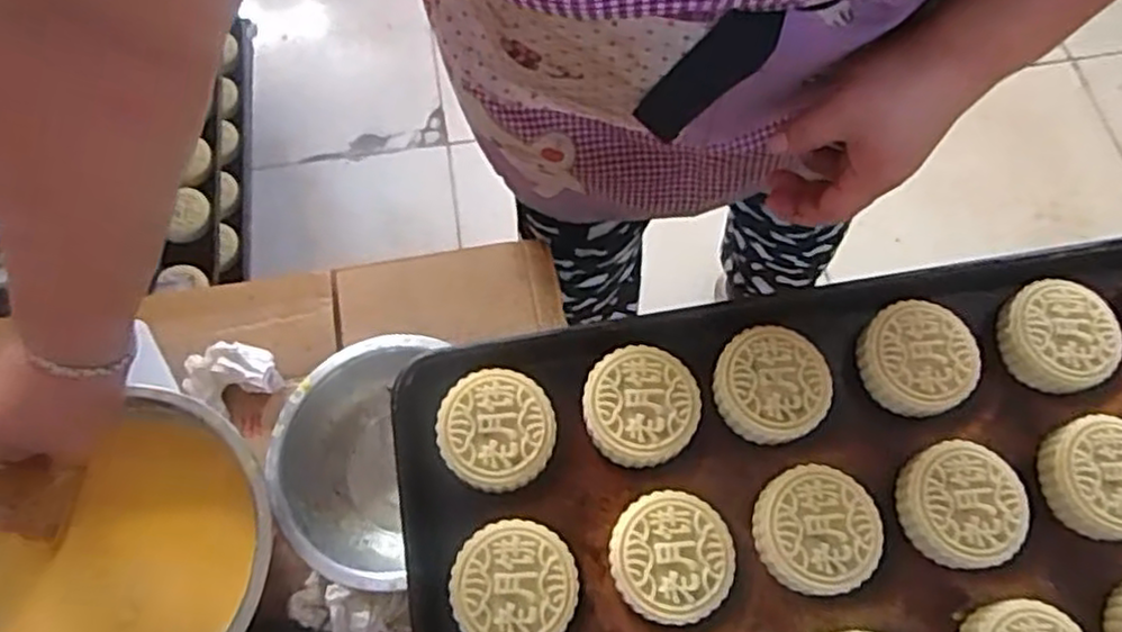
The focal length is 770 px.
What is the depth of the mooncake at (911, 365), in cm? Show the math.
Edge pixels: (856, 358), (981, 358)
Actual size ≈ 8.0 cm
Apparent size = 981 − 856 = 125 px
Depth = focal length × actual size / apparent size = 770 × 8.0 / 125 = 49.3 cm
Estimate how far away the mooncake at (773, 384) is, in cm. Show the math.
Edge pixels: (712, 384), (832, 384)
Actual size ≈ 7.5 cm
Apparent size = 832 − 712 = 120 px
Depth = focal length × actual size / apparent size = 770 × 7.5 / 120 = 48.1 cm
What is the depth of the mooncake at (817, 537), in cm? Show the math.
Edge pixels: (816, 463), (816, 596)
Actual size ≈ 7.8 cm
Apparent size = 596 − 463 = 133 px
Depth = focal length × actual size / apparent size = 770 × 7.8 / 133 = 45.2 cm
